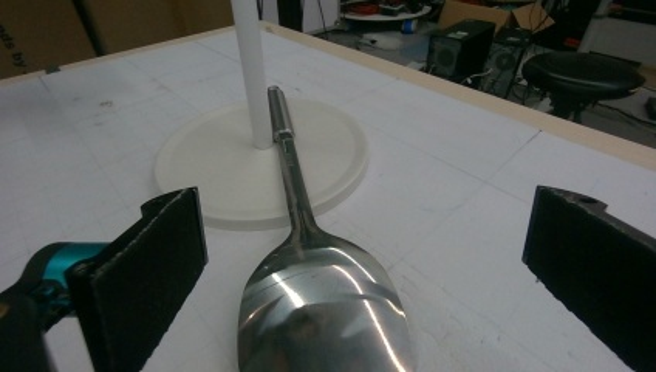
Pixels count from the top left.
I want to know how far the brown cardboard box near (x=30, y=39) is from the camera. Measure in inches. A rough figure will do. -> 55 inches
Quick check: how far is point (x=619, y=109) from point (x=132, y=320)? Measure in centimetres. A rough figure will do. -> 263 centimetres
